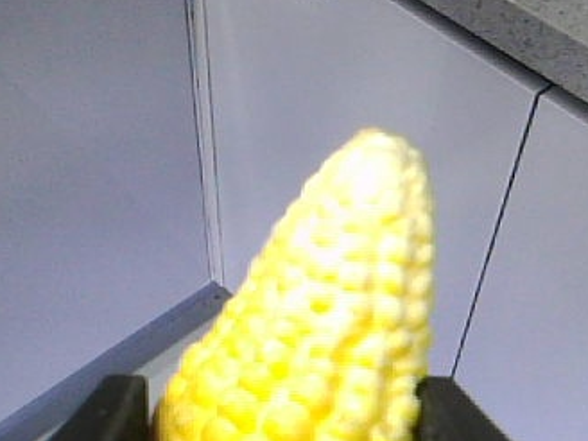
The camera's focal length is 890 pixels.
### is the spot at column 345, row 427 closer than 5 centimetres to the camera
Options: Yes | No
No

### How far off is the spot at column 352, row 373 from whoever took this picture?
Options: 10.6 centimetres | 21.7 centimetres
10.6 centimetres

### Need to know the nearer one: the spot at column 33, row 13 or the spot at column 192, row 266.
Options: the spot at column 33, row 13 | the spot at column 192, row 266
the spot at column 33, row 13

